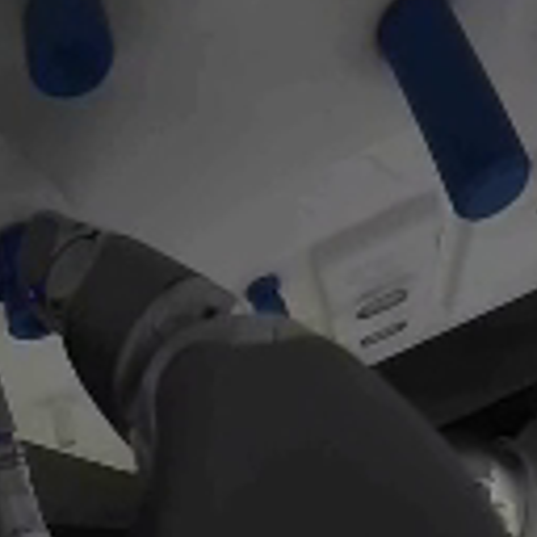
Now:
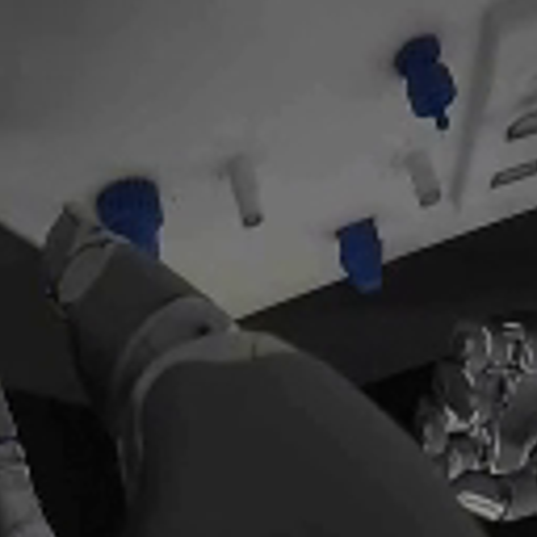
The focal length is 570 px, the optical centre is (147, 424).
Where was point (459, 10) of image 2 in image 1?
[291, 251]
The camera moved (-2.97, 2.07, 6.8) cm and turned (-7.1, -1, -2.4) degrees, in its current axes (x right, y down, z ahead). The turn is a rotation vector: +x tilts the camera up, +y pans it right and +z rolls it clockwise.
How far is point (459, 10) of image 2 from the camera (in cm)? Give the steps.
In image 1: (291, 251)
Lens distortion: too large to triangulate
Depth ~ 13.0 cm
